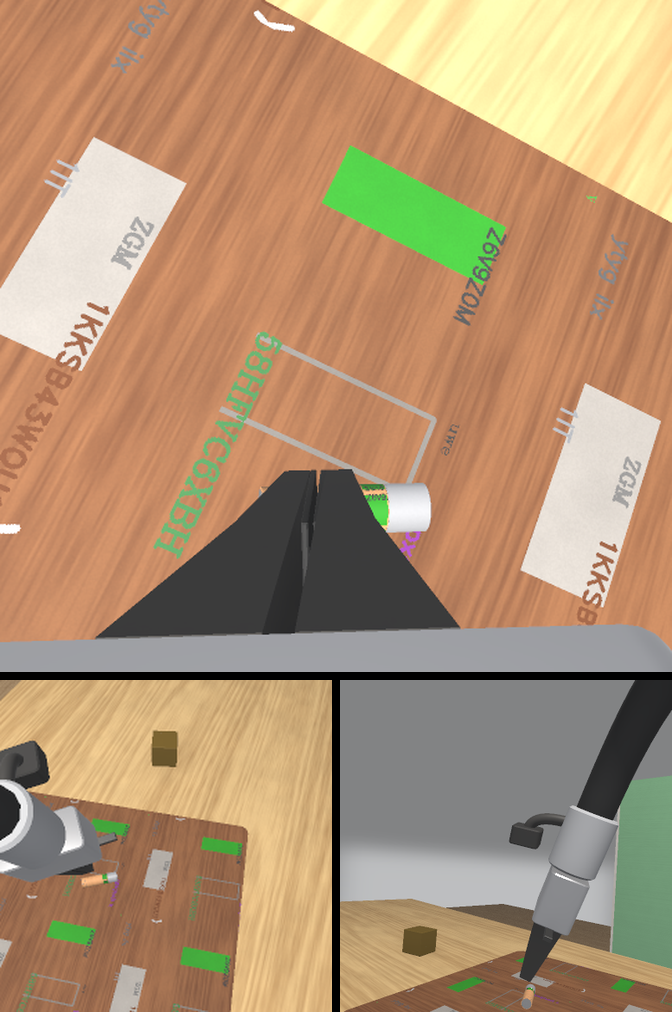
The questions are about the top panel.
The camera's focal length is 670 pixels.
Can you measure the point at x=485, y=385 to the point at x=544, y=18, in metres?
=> approx 0.146 m
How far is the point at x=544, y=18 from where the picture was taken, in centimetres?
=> Roughly 25.6 cm from the viewpoint.
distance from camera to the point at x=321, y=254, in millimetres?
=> The point at x=321, y=254 sits about 221 mm away.
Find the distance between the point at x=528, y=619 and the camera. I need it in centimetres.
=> The camera is 21.2 cm from the point at x=528, y=619.
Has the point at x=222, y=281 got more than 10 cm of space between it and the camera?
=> yes
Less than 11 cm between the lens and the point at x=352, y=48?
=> no
